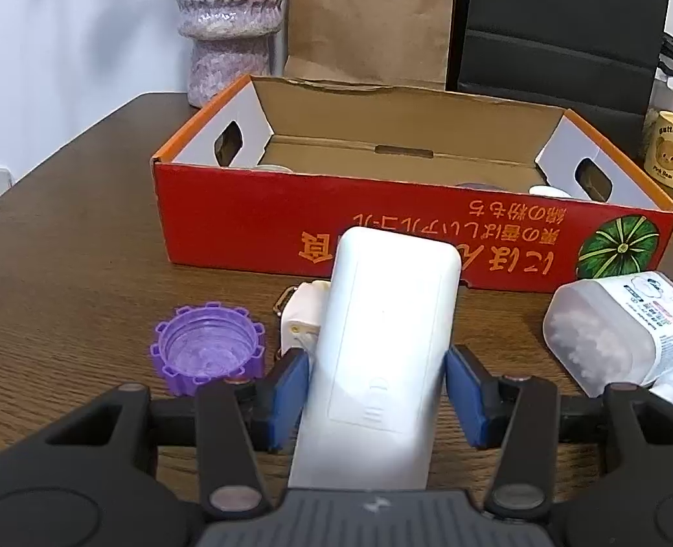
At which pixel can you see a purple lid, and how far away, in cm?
[207, 347], 21.9 cm

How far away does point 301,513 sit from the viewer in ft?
0.194

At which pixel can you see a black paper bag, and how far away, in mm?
(563,7), 447 mm

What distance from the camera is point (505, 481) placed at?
0.064 meters

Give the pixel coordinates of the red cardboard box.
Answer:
(382, 220)

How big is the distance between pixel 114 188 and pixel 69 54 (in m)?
0.446

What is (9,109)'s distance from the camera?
0.698 metres

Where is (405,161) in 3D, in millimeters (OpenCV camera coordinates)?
(66, -108, 457)

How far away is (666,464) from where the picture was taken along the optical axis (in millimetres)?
58

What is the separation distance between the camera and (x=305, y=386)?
0.138 m

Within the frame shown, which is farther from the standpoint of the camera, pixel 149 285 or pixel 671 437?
pixel 149 285

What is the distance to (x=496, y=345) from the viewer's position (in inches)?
10.03

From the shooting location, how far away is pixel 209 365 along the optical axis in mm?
209

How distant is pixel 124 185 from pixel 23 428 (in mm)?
257

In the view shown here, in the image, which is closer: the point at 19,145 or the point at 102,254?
the point at 102,254

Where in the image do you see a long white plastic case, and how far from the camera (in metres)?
(382,357), 0.141 metres

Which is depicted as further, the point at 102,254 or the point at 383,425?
the point at 102,254

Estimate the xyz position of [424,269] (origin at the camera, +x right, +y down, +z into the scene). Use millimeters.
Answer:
(27, -1, 146)

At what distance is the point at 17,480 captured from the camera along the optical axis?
0.057 m

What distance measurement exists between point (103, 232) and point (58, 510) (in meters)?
0.311

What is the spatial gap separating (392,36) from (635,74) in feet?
1.013
